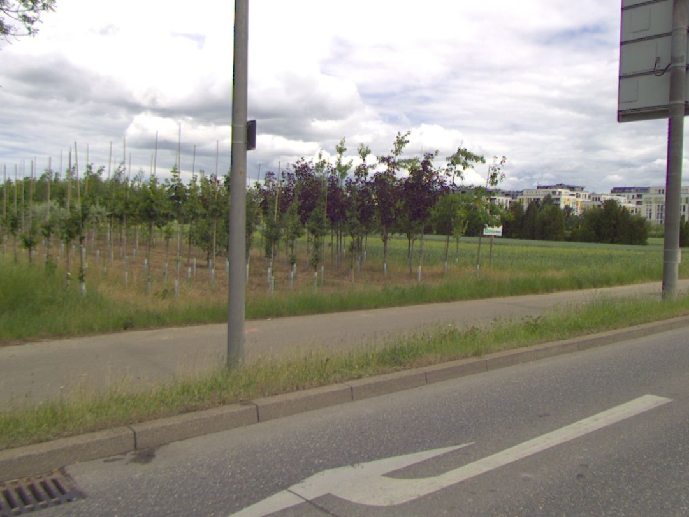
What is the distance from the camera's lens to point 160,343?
10.3 meters

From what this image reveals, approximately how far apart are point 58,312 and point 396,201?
16.0 meters

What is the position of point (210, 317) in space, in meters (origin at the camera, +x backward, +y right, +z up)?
(-13.07, -2.79, -1.17)

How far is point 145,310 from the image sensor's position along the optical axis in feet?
41.1

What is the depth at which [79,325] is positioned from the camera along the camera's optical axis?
11.3m

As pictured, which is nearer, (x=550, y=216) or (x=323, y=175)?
(x=323, y=175)

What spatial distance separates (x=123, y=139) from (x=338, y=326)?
10.2 meters

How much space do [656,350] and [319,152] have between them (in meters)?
27.0

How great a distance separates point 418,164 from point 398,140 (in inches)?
77.7

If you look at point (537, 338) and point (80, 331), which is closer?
point (537, 338)

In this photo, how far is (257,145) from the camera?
6532 millimetres

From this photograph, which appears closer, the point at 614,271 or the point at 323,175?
the point at 614,271

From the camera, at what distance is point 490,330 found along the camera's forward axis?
825 cm

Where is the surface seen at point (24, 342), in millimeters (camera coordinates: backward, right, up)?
(-10099, -5141, -1291)

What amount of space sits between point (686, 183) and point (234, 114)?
37.5 ft

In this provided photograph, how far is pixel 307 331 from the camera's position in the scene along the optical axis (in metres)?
11.9

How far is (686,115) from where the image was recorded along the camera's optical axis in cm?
1377

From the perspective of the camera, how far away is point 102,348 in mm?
9758

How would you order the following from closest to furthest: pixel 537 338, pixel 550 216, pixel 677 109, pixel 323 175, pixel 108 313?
pixel 537 338, pixel 108 313, pixel 677 109, pixel 323 175, pixel 550 216

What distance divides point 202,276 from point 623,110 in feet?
54.0

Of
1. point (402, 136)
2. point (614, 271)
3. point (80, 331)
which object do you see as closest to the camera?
point (80, 331)

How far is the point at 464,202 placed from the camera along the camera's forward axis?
93.1 ft

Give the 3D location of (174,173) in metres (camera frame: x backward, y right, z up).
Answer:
(-16.45, -4.48, 2.16)
